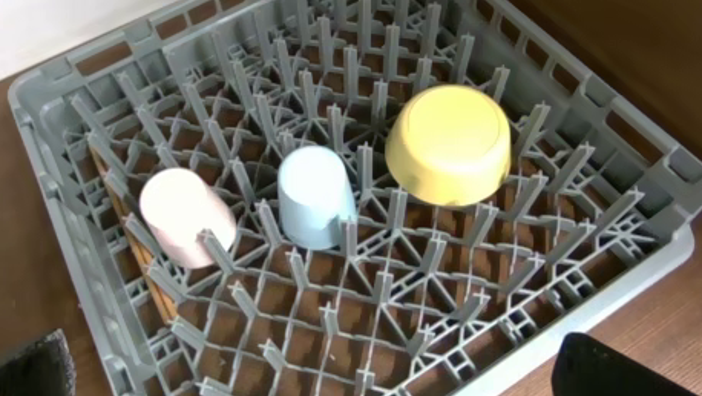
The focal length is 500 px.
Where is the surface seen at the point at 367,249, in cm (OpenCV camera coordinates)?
(1.4, 4.9, 48.2)

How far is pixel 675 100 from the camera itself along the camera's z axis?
0.551 m

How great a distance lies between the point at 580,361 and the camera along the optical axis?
9.2cm

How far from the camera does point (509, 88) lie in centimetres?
55.6

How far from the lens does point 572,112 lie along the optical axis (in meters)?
0.508

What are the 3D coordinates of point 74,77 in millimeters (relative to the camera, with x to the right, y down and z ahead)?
(-302, -131, 510)

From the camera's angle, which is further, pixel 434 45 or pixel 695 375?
pixel 434 45

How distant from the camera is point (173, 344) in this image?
0.452 meters

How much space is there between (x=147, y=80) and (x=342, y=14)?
0.254 m

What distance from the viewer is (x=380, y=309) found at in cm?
45.9

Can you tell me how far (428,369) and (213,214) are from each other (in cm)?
22.8

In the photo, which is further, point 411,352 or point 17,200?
point 17,200

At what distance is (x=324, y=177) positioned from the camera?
41.6cm

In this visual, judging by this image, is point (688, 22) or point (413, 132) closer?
point (413, 132)

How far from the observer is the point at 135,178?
520mm

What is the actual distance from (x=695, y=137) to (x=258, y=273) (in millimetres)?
477

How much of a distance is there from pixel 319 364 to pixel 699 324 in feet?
1.109
